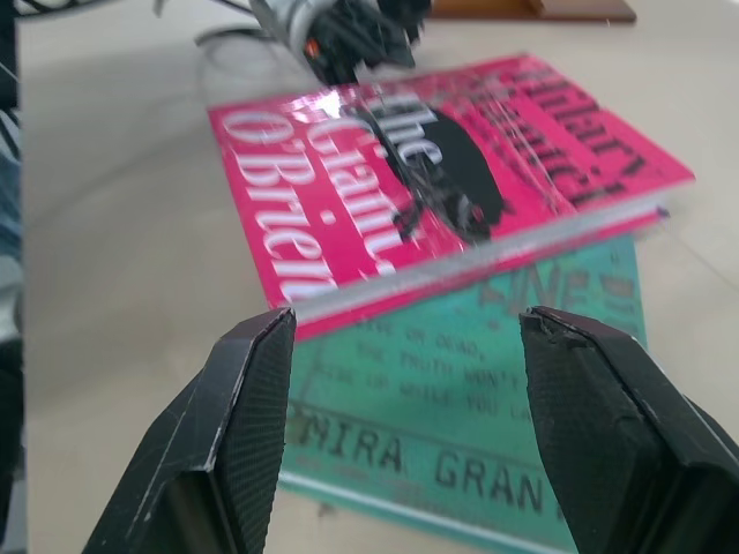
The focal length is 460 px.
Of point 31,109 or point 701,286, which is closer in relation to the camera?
point 701,286

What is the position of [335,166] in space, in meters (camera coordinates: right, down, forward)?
(-0.018, -0.061, 0.257)

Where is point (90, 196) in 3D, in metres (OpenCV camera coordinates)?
(-0.192, -0.055, 0.315)

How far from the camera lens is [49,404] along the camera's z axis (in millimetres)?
222

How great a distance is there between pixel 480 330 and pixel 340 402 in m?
0.08

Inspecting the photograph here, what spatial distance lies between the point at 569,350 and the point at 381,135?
0.725 feet

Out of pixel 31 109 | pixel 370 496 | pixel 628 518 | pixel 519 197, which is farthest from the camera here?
pixel 31 109

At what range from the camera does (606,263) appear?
24.7 centimetres

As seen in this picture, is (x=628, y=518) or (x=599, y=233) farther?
(x=599, y=233)

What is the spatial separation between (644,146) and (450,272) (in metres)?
0.15

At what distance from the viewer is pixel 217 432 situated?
2.41 inches

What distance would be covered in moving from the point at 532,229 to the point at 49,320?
0.27m

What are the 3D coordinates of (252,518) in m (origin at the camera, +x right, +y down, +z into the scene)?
(-0.017, 0.036, 0.068)

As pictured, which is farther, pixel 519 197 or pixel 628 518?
pixel 519 197

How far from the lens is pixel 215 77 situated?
412 millimetres

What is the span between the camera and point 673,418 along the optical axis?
6.1 centimetres

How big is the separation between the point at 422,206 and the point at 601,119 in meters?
0.14

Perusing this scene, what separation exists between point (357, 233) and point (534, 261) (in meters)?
0.10

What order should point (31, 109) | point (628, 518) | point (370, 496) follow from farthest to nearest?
point (31, 109) > point (370, 496) > point (628, 518)

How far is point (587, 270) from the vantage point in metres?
0.24

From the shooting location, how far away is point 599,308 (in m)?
0.23

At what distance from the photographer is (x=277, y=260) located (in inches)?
8.51

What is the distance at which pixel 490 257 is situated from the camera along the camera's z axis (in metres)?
0.23
